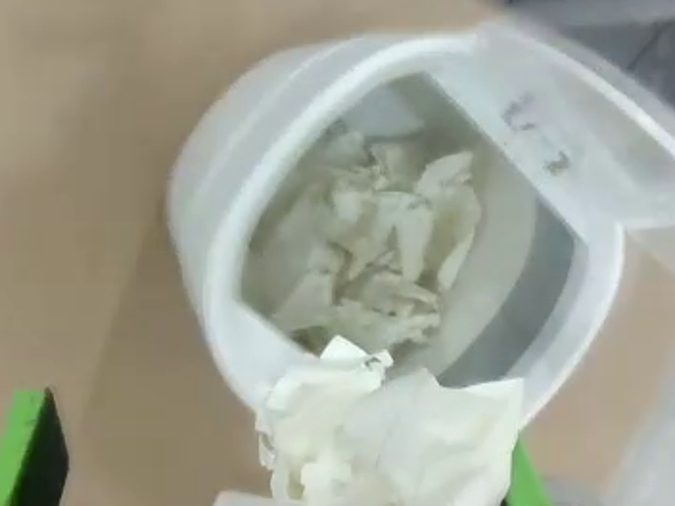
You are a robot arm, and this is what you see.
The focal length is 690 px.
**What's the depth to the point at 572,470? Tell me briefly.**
Depth: 17 inches.

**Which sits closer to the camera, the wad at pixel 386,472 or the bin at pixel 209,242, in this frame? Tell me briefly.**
The wad is closer.

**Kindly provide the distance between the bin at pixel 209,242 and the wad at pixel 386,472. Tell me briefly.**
That's roughly 4 inches.

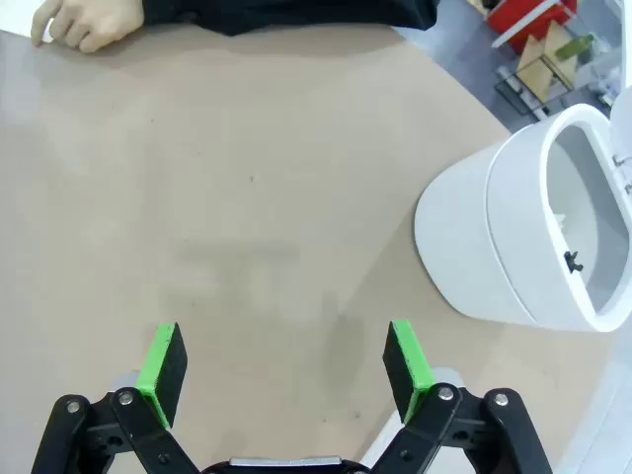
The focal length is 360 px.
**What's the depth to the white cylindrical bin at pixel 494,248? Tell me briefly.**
Depth: 7 inches.

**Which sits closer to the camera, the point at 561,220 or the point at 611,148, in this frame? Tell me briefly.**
The point at 611,148 is closer.

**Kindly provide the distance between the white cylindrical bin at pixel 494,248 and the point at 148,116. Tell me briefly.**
That's roughly 10 inches.

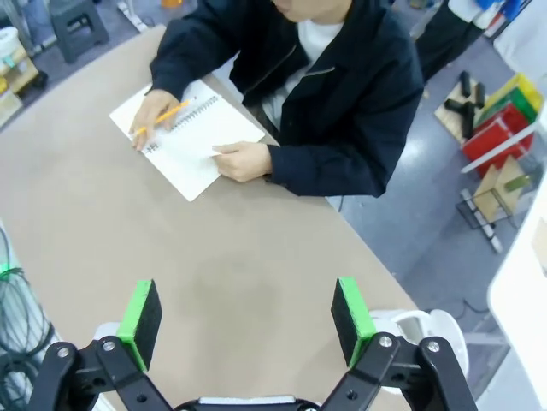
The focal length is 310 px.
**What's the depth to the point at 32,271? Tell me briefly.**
Depth: 19 inches.

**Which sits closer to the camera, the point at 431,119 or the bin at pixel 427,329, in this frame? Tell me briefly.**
The bin at pixel 427,329 is closer.

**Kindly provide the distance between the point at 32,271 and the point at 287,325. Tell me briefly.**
That's roughly 21 inches.

